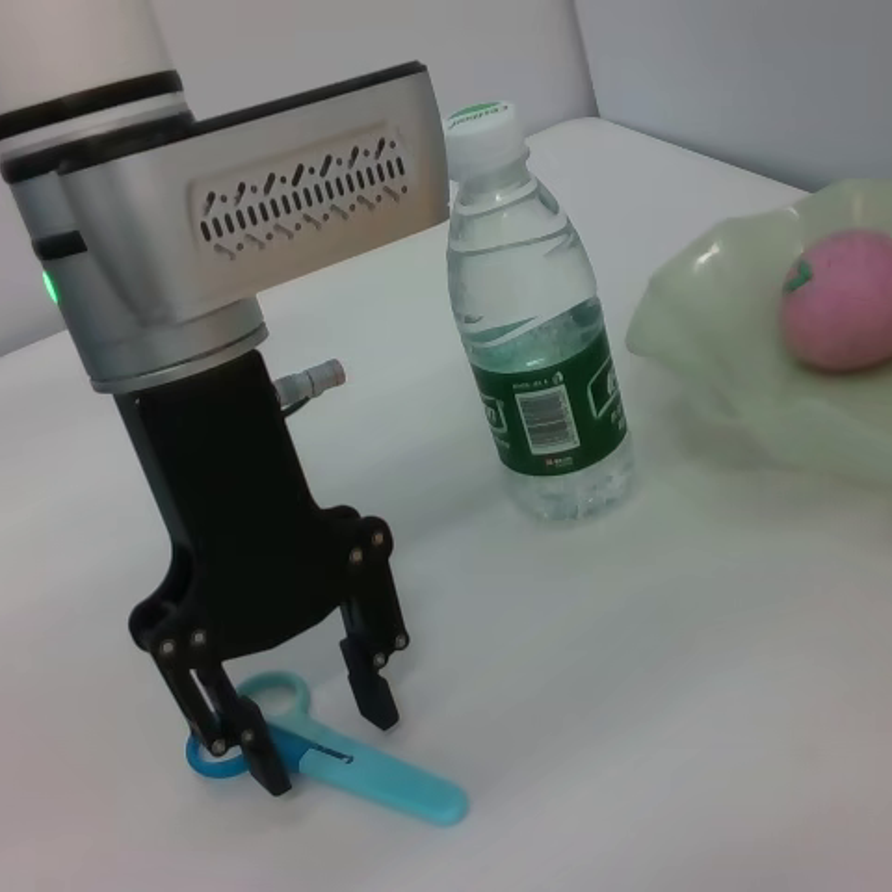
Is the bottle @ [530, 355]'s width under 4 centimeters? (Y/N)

N

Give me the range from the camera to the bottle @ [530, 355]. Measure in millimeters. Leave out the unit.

449

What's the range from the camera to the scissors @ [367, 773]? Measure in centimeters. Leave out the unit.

40.2

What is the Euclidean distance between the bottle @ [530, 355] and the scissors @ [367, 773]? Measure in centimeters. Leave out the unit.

17.1

